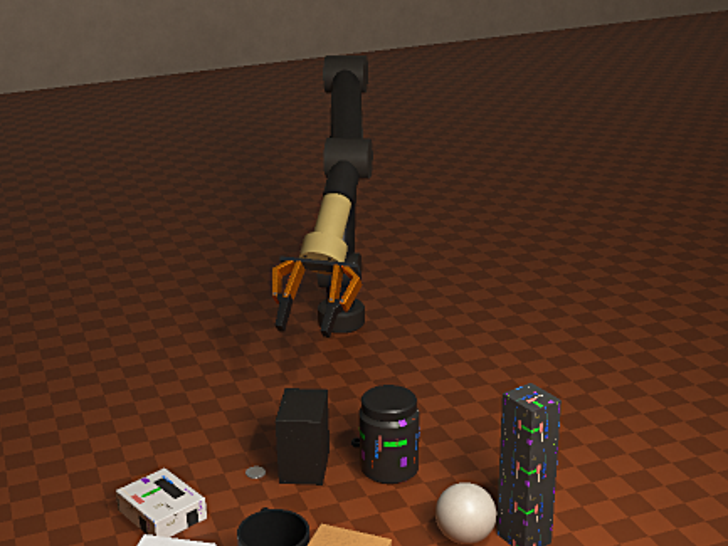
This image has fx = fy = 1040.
> Could you figure out which of the spot at <589, 348> and the ball seen at <466, 513> is farther away?
The spot at <589, 348>
> Could you figure out which of the box seen at <528, 467> and the spot at <422, 200> is farther away?
The spot at <422, 200>
> Could you figure out which of the spot at <673, 160> and the spot at <375, 437> is farther away?
The spot at <673, 160>
> Could you figure out which of the spot at <301, 269> and the spot at <503, 499> is farther away?
The spot at <301, 269>
> For this image, determine the depth of the spot at <291, 407>. In centimeters, please.
125 centimeters
> What is the distance between the spot at <503, 499> and the box seen at <528, 467>, measured point to point? In centimeters, please.
7 centimeters
> how far the ball seen at <466, 513> from the spot at <301, 269>
In centimeters, please.
43 centimeters
